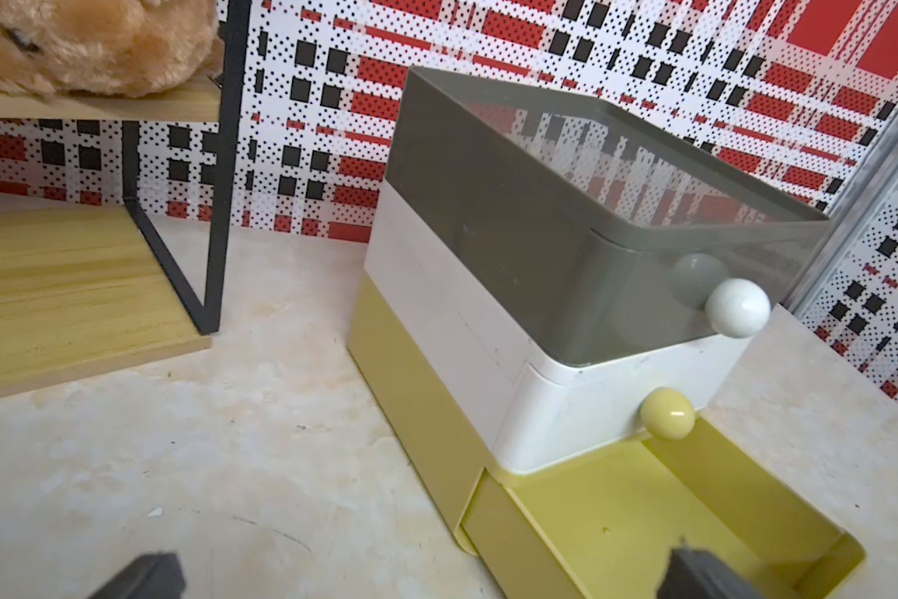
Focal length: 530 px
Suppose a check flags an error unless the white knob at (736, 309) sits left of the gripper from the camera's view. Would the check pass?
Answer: no
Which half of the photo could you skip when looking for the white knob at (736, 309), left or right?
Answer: left
